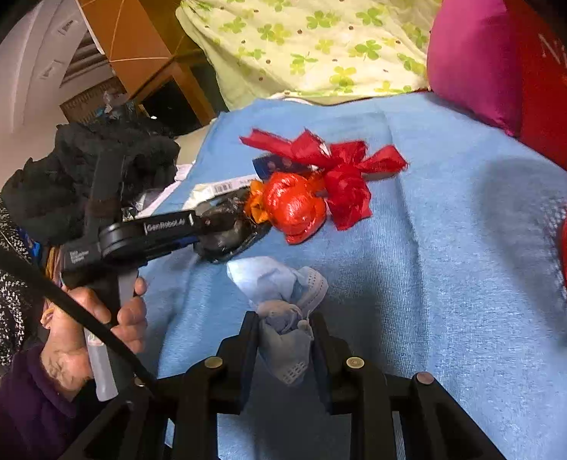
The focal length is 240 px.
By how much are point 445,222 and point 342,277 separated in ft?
0.334

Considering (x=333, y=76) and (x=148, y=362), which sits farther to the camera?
(x=333, y=76)

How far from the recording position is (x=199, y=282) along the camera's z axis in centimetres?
24.2

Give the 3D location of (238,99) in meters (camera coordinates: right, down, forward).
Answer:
(-0.212, -0.638, 0.990)

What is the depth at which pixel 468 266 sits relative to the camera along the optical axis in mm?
128

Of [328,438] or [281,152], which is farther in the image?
[281,152]

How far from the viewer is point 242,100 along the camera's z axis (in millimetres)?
988

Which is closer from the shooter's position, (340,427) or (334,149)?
(340,427)

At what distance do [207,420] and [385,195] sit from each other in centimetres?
22.5

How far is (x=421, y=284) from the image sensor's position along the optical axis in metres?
0.138

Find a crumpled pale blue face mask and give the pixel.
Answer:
(285,292)

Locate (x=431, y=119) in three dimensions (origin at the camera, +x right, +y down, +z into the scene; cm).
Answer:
(25.9, -20.3, 32.1)

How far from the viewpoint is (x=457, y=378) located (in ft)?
0.276

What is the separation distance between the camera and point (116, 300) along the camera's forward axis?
0.142 m

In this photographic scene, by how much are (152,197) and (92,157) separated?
254 millimetres

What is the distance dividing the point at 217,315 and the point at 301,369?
0.396ft

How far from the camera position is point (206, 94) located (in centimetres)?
92.7

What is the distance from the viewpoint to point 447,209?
0.172 metres
